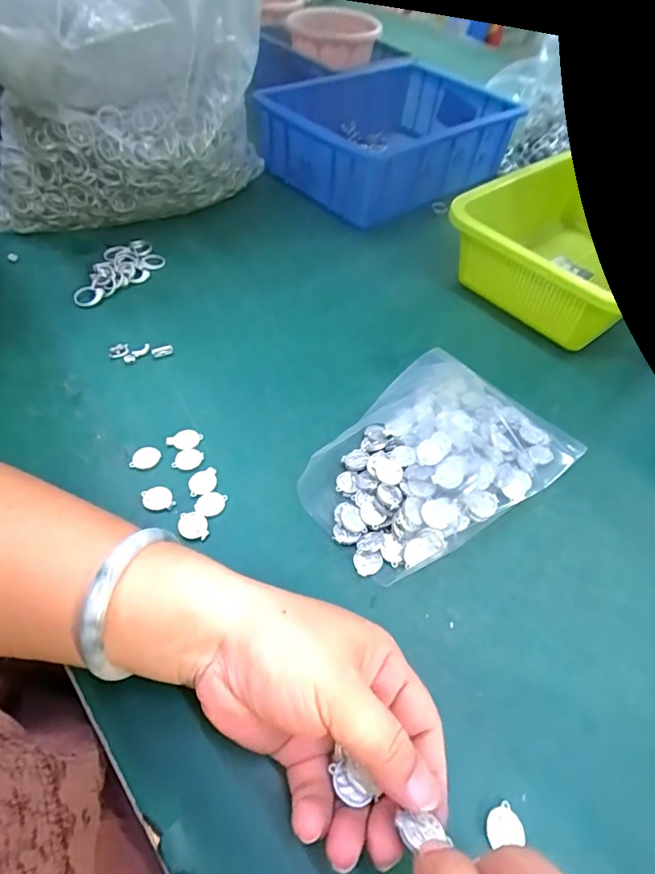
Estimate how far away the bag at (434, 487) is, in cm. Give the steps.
Edges: (357, 571), (533, 412)
Actual size ≈ 16.6 cm
Size in the image = √((533 - 357)² + (571 - 412)²) = 237 px
Focal length ≈ 470 px
Depth = focal length × actual size / size in the image = 470 × 16.6 / 237 = 32.9 cm
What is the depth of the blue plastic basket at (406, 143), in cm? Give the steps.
Edges: (266, 169), (525, 110)
Actual size ≈ 34.5 cm
Size in the image = √((525 - 266)² + (169 - 110)²) = 266 px
Depth = focal length × actual size / size in the image = 470 × 34.5 / 266 = 61.0 cm
